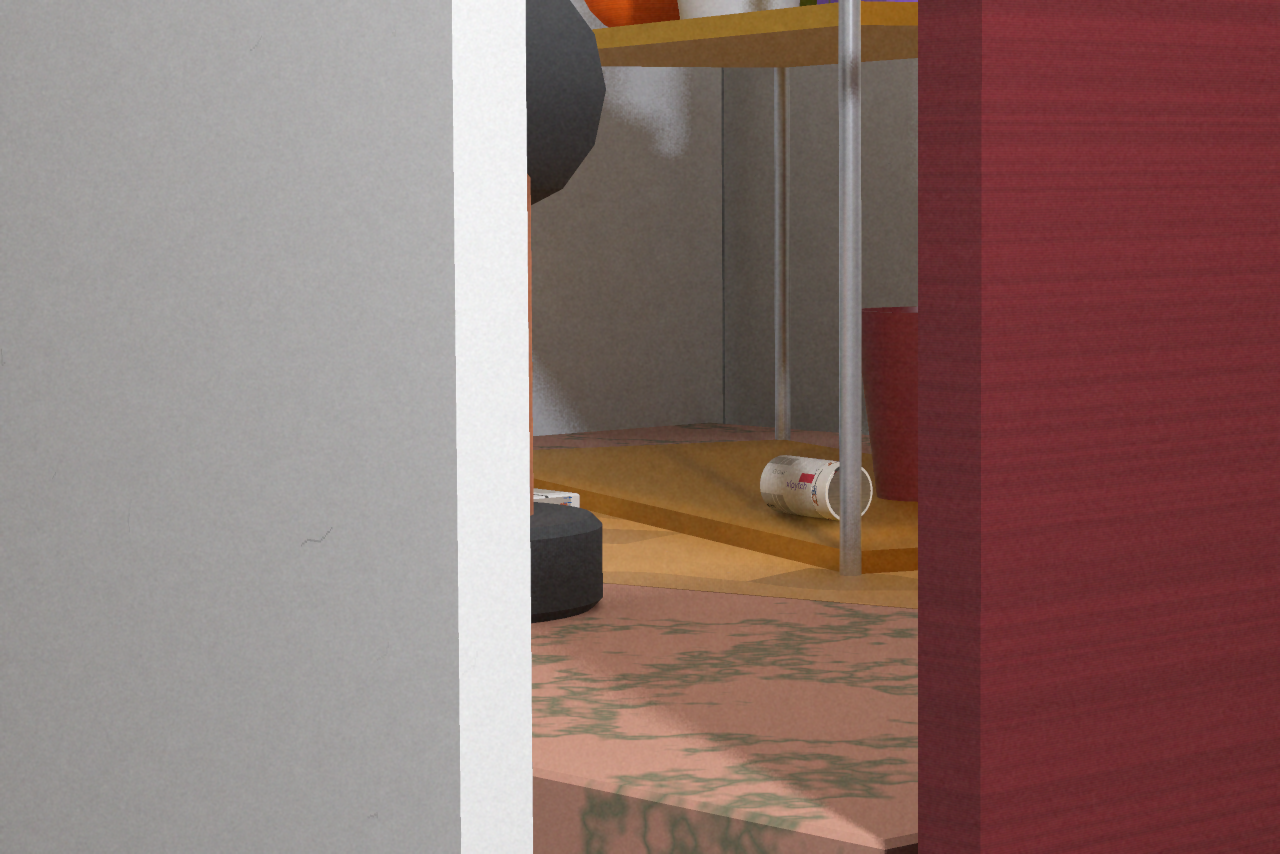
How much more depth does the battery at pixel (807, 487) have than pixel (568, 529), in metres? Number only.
0.24
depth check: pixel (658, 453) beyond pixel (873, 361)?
yep
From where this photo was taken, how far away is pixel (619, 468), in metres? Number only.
1.69
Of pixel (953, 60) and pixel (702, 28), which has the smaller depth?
pixel (953, 60)
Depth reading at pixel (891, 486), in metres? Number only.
1.52
